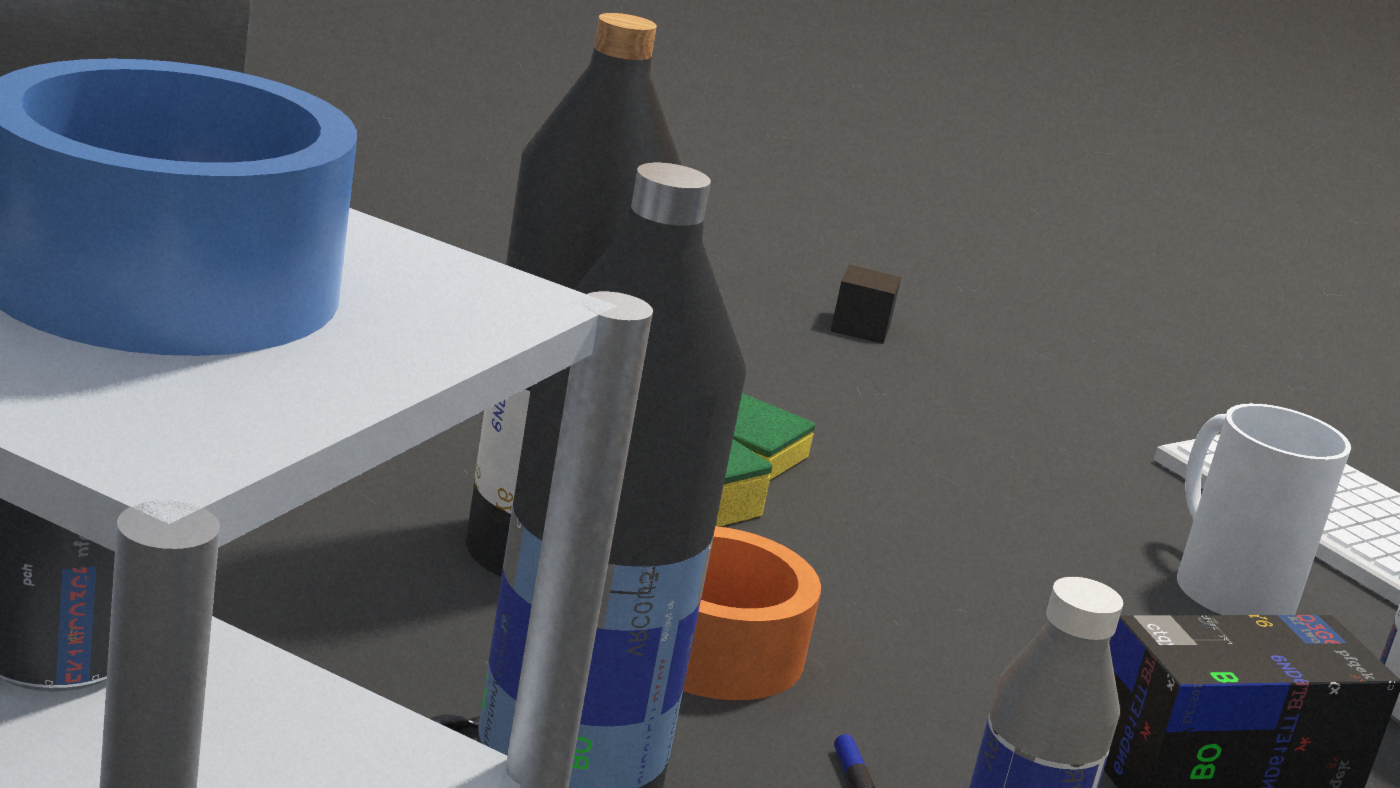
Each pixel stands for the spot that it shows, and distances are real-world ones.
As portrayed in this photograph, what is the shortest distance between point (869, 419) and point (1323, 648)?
0.437m

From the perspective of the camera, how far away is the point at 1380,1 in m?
3.421

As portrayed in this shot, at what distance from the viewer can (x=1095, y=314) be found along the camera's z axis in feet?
5.584

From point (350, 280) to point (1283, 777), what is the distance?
64.9 cm

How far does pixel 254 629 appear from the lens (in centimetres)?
103.1

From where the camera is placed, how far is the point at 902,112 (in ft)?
7.214

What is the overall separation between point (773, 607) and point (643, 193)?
313 mm

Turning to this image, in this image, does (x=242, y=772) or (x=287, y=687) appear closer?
(x=242, y=772)

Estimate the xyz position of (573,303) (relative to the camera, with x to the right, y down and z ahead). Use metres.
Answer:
(-0.037, -0.026, 0.587)

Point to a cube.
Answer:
[865,304]

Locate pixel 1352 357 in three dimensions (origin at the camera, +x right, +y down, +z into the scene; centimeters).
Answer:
(55.4, -3.1, 171.6)

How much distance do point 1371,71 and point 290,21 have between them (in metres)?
1.569

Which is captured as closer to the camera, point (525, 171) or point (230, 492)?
point (230, 492)

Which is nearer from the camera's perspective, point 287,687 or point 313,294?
point 313,294

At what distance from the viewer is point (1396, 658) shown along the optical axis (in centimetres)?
114.3

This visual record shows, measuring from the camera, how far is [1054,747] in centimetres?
85.7

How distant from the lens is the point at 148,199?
489mm

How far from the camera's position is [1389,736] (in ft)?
3.722

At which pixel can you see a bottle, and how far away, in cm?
[1056,697], 85.3 cm
